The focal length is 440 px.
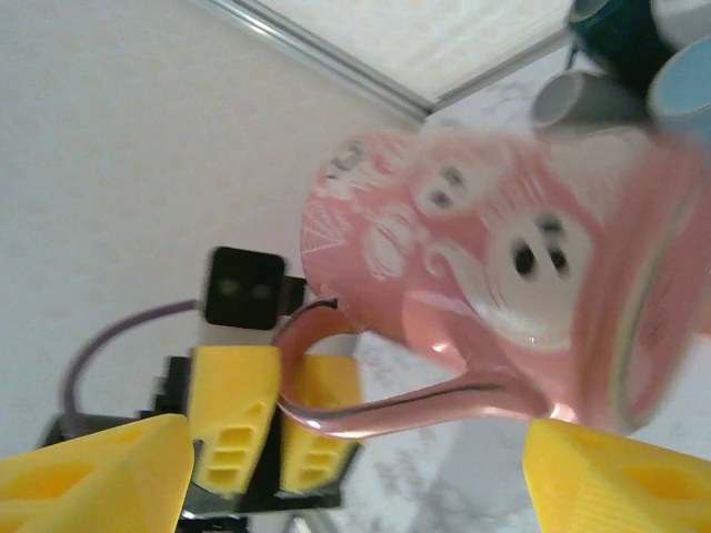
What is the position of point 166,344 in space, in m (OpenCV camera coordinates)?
(-0.293, 0.116, 0.675)

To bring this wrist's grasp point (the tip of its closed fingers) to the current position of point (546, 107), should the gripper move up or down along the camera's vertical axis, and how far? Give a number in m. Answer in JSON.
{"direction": "up", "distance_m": 0.180}

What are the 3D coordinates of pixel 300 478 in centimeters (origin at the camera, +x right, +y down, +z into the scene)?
(-2.1, 8.0, 16.7)

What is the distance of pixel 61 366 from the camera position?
619 millimetres

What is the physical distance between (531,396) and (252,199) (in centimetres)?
68.1

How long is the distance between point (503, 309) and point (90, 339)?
0.68 meters

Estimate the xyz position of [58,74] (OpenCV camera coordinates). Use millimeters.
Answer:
(-421, -277, 613)

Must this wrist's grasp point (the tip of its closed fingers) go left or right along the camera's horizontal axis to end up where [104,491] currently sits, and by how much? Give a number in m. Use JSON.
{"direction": "left", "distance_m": 0.038}

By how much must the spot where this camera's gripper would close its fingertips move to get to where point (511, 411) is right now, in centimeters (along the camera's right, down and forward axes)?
(4.0, 0.1, 2.0)

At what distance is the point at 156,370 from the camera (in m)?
0.67

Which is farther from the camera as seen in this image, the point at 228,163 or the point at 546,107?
the point at 228,163

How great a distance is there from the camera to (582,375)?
0.335ft

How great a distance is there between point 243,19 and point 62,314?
54.1 centimetres

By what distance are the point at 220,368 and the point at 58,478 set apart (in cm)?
7.6

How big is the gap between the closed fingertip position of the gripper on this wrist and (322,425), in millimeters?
44

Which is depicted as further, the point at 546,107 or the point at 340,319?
the point at 546,107

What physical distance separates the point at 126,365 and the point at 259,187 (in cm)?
34.9

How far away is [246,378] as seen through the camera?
0.470 feet

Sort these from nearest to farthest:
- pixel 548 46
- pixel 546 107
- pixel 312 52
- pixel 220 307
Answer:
pixel 220 307 → pixel 546 107 → pixel 548 46 → pixel 312 52

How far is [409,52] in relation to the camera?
71.9 cm

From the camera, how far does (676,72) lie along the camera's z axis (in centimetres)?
27.9

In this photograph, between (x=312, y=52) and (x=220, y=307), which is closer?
(x=220, y=307)

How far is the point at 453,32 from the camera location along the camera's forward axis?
638 millimetres

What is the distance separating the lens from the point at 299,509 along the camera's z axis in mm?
181

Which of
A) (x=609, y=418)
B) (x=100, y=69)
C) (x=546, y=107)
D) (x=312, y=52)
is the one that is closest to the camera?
(x=609, y=418)

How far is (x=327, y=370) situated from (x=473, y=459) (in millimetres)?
377

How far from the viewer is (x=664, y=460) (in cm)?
7.1
